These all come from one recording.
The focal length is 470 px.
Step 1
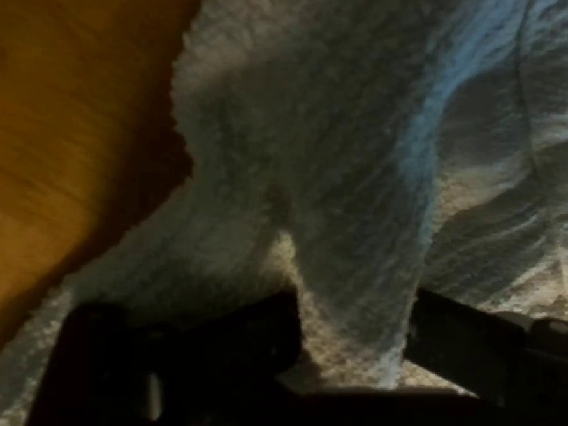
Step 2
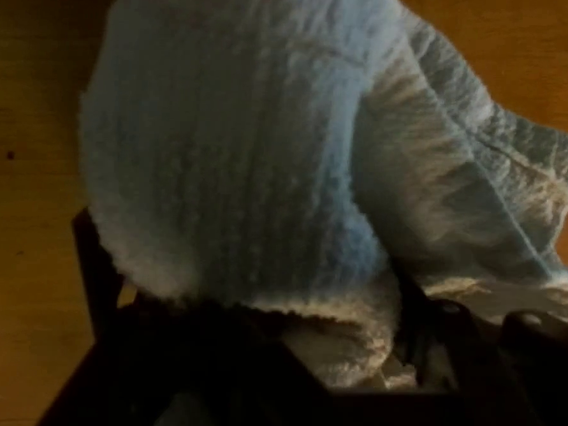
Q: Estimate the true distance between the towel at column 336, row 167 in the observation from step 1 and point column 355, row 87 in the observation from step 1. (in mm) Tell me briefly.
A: Straight line: 21 mm.
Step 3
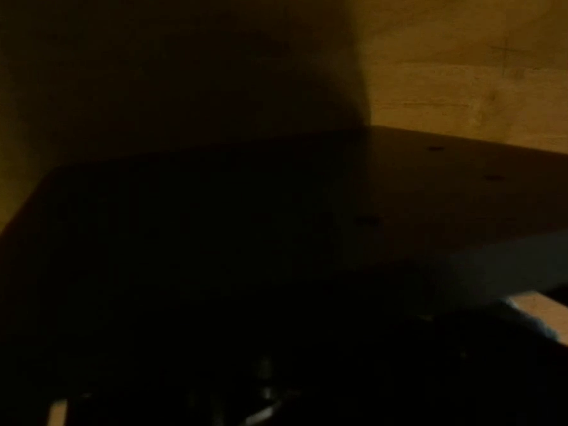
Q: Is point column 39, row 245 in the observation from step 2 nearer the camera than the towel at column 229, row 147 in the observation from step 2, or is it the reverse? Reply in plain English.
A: Looks like the towel at column 229, row 147 in the observation from step 2.
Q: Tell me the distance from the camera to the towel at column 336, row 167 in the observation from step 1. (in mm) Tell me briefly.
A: I'd say 123 mm.
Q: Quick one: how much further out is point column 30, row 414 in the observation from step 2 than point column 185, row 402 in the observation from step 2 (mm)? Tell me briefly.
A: Estimated 167 mm.
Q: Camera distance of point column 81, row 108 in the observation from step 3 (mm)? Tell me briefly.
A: 168 mm from the camera.
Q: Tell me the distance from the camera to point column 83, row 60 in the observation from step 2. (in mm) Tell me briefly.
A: I'd estimate 236 mm.
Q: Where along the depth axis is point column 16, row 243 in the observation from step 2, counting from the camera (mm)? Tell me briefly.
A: Its depth is about 254 mm.
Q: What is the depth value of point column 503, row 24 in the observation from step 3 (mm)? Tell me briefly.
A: I'd estimate 214 mm.
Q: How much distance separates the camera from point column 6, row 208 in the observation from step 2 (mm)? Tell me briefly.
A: Looks like 248 mm.
